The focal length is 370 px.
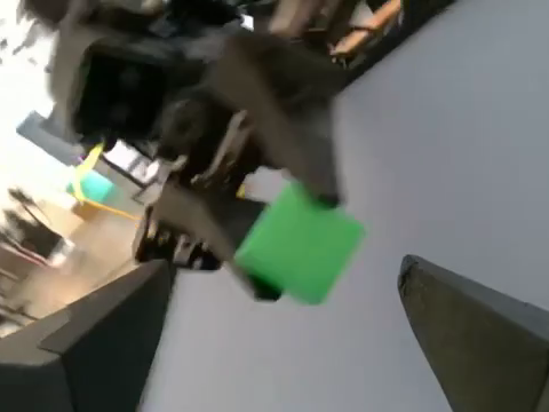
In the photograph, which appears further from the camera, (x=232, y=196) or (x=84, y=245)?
(x=84, y=245)

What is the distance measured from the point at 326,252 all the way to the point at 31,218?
4.953m

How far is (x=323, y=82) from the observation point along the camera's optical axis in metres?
0.175

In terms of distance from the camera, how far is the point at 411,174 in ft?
1.263

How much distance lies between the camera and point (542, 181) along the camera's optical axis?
0.282 m

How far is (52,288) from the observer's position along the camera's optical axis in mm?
4200

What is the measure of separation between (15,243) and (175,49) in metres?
4.942

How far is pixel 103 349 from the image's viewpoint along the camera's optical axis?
2.61 inches

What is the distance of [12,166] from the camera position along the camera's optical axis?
3979mm

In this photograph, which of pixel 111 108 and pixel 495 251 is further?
pixel 495 251

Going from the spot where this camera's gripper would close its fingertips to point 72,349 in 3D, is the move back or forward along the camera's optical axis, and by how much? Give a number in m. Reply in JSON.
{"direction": "back", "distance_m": 0.052}

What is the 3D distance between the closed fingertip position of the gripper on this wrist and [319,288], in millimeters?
26

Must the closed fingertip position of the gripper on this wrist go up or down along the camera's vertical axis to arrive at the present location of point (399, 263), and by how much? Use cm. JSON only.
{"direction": "down", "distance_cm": 3.0}

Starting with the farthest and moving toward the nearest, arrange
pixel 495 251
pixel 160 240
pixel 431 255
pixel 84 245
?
pixel 84 245
pixel 431 255
pixel 495 251
pixel 160 240

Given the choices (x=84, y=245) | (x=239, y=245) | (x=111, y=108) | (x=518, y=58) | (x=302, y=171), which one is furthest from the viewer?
(x=84, y=245)

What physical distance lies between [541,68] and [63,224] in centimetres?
487.1

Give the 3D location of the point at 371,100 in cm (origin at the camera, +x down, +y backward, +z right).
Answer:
(-14.9, -53.1, 13.6)

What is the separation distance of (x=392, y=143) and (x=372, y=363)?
9.98 inches

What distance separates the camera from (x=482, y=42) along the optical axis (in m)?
0.431

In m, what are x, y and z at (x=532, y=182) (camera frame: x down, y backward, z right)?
(-0.018, -0.287, 0.194)

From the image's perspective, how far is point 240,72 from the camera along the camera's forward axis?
0.503 ft

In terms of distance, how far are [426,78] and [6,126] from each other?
15.292 ft

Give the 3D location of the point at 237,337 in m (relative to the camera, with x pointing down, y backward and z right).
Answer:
(0.151, -0.423, -0.043)

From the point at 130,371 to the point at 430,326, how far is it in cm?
7.4

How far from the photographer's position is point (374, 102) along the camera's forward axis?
52.1cm

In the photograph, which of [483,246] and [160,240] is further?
[483,246]

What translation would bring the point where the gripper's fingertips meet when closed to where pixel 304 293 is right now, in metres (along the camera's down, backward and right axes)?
(0.011, -0.021, 0.006)
